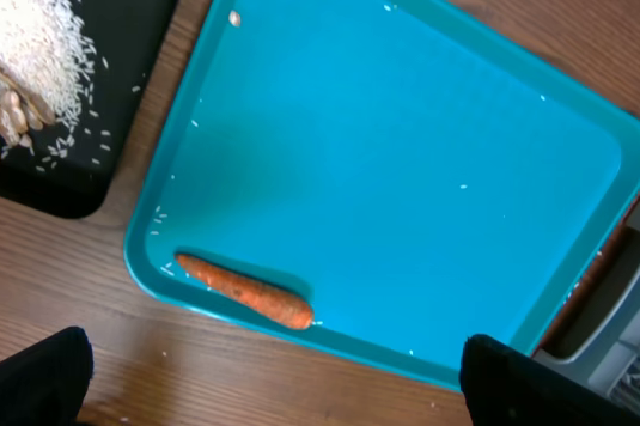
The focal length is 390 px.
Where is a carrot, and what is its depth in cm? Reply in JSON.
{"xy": [272, 300], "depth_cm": 32.5}
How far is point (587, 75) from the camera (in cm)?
33.6
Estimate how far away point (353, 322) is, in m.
0.372
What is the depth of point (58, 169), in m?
0.292
